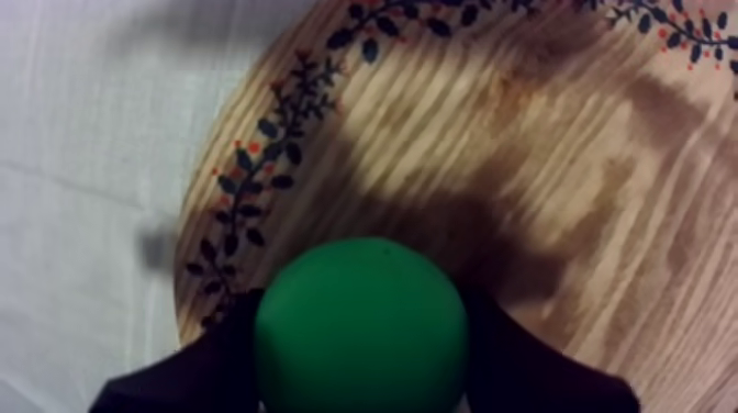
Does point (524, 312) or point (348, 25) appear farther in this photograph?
point (524, 312)

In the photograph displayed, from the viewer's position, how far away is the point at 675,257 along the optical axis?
140mm

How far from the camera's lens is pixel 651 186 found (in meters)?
0.134

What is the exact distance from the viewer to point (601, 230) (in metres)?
0.140

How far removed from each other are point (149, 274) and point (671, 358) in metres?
0.230

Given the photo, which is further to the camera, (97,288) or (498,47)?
(97,288)

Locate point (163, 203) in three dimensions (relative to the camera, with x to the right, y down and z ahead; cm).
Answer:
(-8.4, -0.2, 14.9)

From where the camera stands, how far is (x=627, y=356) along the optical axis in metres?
0.152

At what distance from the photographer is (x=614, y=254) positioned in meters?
0.142

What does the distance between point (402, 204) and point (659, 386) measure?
14.8cm

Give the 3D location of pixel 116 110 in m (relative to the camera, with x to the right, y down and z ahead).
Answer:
(-0.103, -0.038, 0.141)

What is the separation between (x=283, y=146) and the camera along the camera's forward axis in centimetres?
13.3

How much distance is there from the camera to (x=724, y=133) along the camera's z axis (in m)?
0.124

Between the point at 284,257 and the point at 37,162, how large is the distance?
0.428 ft

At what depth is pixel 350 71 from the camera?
0.126 m

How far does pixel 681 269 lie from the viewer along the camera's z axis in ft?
0.463

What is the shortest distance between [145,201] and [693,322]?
23.5 cm

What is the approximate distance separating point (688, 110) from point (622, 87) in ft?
0.101

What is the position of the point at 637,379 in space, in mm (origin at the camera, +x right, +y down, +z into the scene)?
(114, 77, 155)

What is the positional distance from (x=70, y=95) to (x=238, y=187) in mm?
92
